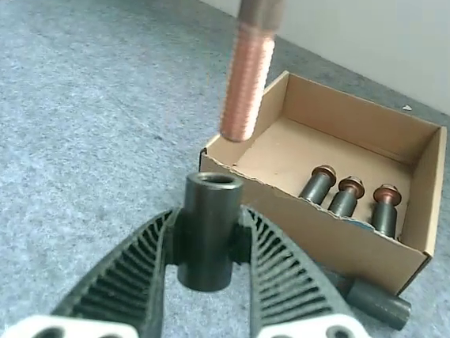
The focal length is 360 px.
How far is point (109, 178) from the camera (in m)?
0.286
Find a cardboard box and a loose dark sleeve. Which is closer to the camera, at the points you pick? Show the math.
Cardboard box: at (421, 196), depth ≈ 26.7 cm
Loose dark sleeve: at (376, 301), depth ≈ 21.3 cm
Comparison: 21.3 < 26.7
Answer: loose dark sleeve
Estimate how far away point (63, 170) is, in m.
0.287
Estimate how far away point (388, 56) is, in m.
0.450
